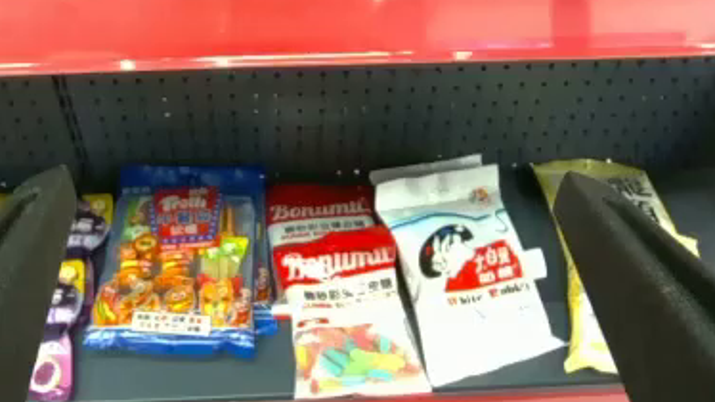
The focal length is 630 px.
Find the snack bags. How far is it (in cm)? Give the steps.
Position in the image: (178, 257)
Edges: (103, 256), (258, 262)
Apparent size = √((258 − 103)² + (262 − 256)²) = 155 px
Actual size ≈ 16.3 cm
Distance from the camera = focal length × actual size ÷ apparent size = 630 × 16.3 ÷ 155 = 66.3 cm
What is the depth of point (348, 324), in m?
0.600
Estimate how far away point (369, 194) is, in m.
0.732
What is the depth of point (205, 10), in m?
0.271
